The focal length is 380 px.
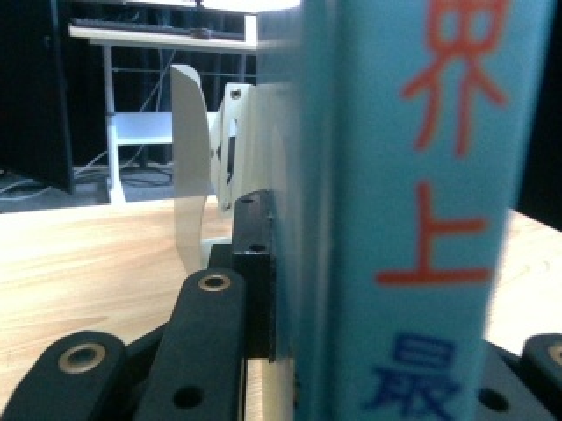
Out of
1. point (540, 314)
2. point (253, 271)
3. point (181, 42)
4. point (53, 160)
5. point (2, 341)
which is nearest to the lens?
point (253, 271)

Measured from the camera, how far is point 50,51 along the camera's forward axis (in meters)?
1.263

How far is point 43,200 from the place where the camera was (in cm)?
161.6

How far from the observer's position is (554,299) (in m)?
0.383

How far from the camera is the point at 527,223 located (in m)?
0.542

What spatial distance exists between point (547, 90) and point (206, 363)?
1540mm

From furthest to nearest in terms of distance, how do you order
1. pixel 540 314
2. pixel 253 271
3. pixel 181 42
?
pixel 181 42, pixel 540 314, pixel 253 271

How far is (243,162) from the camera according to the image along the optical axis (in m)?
0.370

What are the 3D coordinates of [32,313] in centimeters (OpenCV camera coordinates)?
(-18.4, 7.6, 26.7)

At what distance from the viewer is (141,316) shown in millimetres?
280

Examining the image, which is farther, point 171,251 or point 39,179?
point 39,179

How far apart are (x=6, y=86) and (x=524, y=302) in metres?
1.806

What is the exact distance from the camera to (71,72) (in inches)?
64.99

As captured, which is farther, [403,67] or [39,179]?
[39,179]

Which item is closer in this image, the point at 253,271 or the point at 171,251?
the point at 253,271

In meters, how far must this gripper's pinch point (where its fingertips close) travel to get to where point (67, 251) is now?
0.302

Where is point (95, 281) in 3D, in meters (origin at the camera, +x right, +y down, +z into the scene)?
(-0.156, 0.060, 0.309)

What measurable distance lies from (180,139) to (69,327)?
16.4cm

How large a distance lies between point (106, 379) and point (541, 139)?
5.070 ft

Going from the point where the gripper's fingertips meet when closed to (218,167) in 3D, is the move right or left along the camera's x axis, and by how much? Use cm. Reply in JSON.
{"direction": "left", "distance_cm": 6.2}

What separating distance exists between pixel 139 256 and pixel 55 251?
7.7cm

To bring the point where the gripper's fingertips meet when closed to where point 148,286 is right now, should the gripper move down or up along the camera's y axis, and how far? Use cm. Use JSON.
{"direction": "down", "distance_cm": 5.7}

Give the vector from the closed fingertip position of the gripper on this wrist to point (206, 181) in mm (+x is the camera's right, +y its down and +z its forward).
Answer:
(-52, -27, 144)

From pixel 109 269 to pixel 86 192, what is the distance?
5.331 feet

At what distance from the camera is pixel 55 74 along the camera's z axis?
129.5cm

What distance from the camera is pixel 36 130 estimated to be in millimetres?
1464

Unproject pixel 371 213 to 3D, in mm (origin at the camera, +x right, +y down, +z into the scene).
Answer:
(9, 0, 39)
